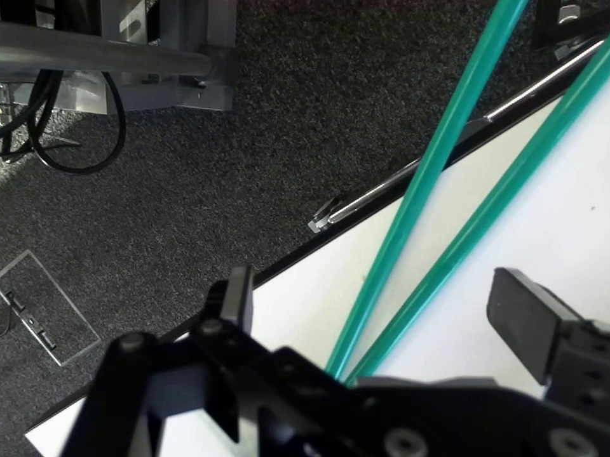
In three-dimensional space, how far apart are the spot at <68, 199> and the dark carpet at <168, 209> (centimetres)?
around 28.8cm
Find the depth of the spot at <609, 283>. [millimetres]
around 188mm
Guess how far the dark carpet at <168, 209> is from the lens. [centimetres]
around 106.1cm
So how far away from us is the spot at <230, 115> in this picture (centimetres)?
around 95.7cm
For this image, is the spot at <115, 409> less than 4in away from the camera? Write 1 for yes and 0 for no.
1
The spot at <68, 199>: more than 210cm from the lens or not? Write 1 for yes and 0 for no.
0
